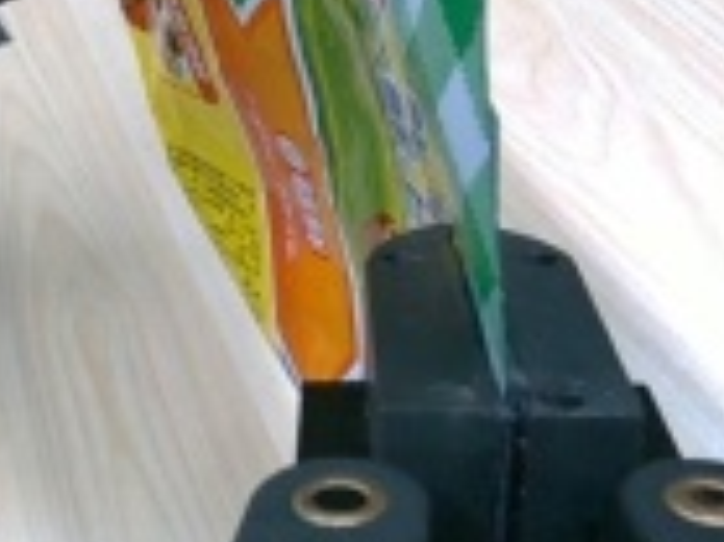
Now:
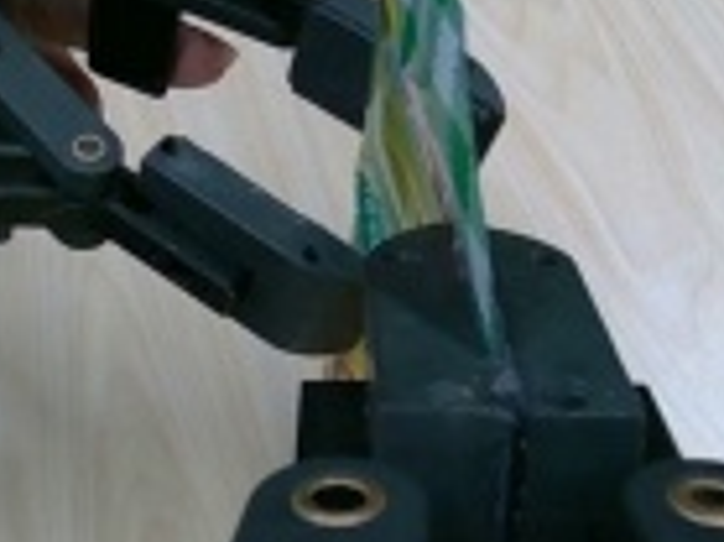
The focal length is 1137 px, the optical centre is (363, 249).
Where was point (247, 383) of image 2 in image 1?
[159, 205]
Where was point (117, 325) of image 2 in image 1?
[44, 188]
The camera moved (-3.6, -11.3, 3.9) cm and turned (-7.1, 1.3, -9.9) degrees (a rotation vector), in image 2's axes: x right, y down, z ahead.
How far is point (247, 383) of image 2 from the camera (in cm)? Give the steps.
Match in image 1: (159, 205)
Lens distortion: small
Without the rotation = (159, 205) rotated by (7.1, -1.3, 9.9) degrees = (152, 25)
Disparity in y = 25 - 383 = -358 px
Pixels from centre = 25 - 249 = -224 px
Depth = (focal length × move down - pixels from centre × move ahead) / disparity = (1137 × (-11.3) - (-224) × 3.9) / (-358) = (-12848.1 - (-873.6)) / (-358) = -11974.5 / (-358) = 33.4 cm
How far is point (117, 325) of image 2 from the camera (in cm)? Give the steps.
Match in image 1: (44, 188)
Lens distortion: small
Without the rotation = (44, 188) rotated by (7.1, -1.3, 9.9) degrees = (38, -13)
Disparity in y = -13 - 325 = -338 px
Pixels from centre = -13 - 249 = -262 px
Depth = (focal length × move down - pixels from centre × move ahead) / disparity = (1137 × (-11.3) - (-262) × 3.9) / (-338) = (-12848.1 - (-1021.8)) / (-338) = -11826.3 / (-338) = 35.0 cm
